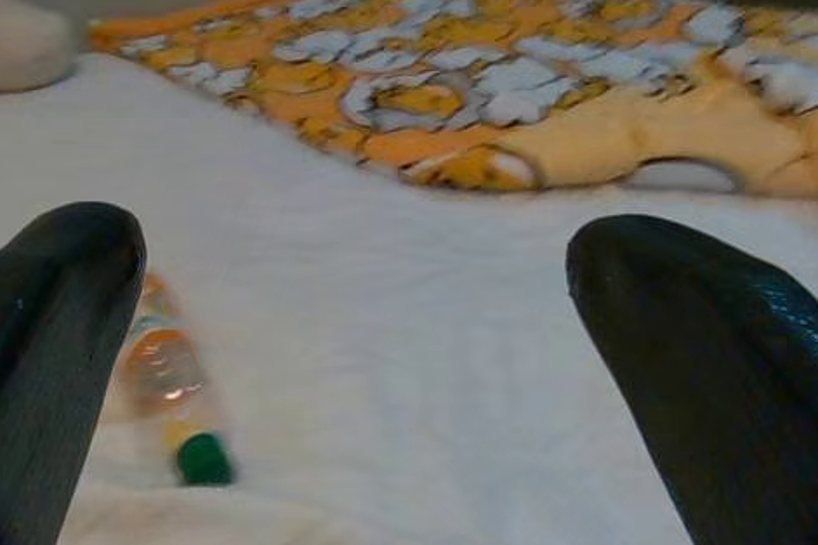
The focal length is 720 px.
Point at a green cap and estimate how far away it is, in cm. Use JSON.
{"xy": [202, 459], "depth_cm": 38.3}
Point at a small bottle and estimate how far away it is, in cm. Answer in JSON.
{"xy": [164, 380], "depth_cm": 44.2}
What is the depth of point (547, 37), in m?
1.021
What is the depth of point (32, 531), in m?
0.072
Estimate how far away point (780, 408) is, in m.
0.063
